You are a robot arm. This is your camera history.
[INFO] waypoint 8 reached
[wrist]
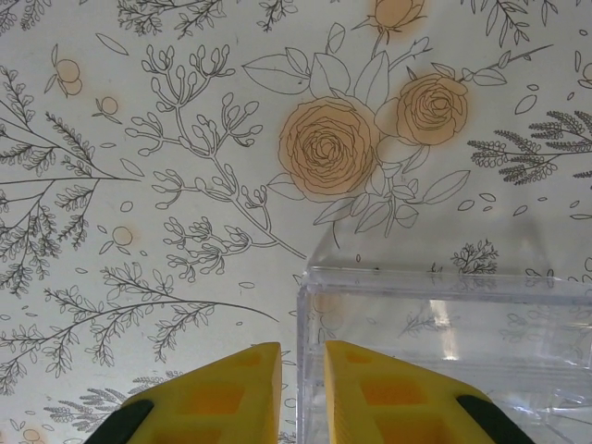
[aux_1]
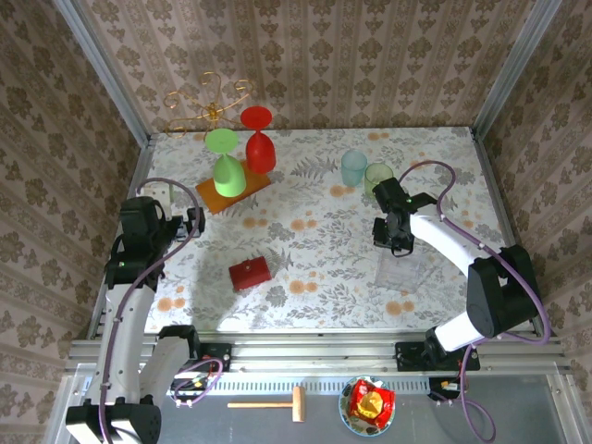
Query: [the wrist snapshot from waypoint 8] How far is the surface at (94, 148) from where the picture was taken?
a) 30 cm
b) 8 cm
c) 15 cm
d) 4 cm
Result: c) 15 cm
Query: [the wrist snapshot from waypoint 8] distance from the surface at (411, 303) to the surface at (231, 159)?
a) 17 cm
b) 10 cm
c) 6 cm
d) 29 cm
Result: b) 10 cm
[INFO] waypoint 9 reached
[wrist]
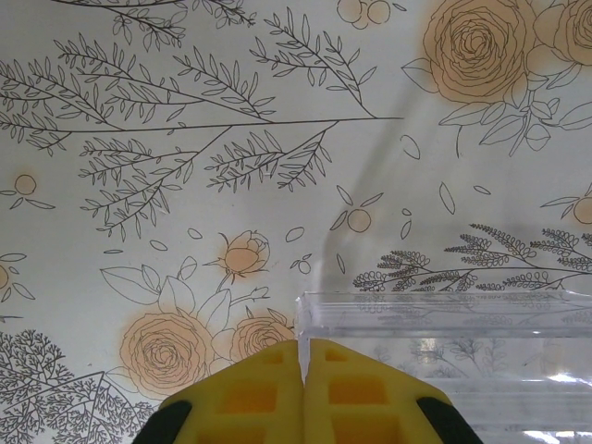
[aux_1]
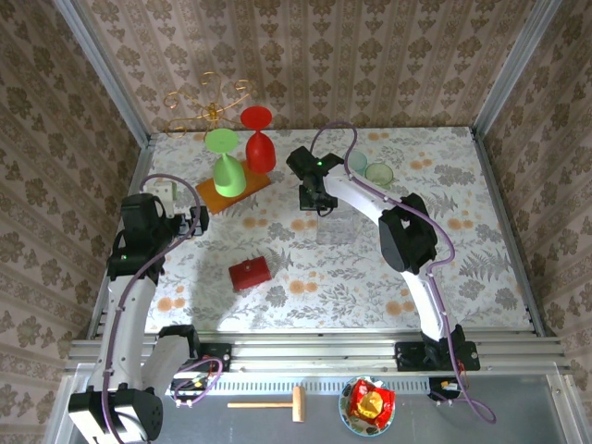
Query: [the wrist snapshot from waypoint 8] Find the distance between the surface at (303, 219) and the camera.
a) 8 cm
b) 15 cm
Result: b) 15 cm
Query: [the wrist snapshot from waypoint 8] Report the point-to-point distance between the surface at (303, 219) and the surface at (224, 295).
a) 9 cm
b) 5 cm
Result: b) 5 cm
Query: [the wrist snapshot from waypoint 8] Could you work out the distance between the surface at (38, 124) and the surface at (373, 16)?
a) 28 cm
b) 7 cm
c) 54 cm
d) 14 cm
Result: d) 14 cm
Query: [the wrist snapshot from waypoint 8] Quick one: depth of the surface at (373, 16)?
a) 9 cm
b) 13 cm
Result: b) 13 cm
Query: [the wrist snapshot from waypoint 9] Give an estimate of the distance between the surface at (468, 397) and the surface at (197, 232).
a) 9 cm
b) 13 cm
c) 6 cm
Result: b) 13 cm
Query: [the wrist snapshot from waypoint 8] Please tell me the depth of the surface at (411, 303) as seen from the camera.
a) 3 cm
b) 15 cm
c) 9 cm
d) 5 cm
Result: b) 15 cm
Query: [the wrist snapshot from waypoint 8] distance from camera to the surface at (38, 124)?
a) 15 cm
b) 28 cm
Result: a) 15 cm
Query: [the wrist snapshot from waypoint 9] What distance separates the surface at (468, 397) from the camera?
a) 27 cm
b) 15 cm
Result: b) 15 cm
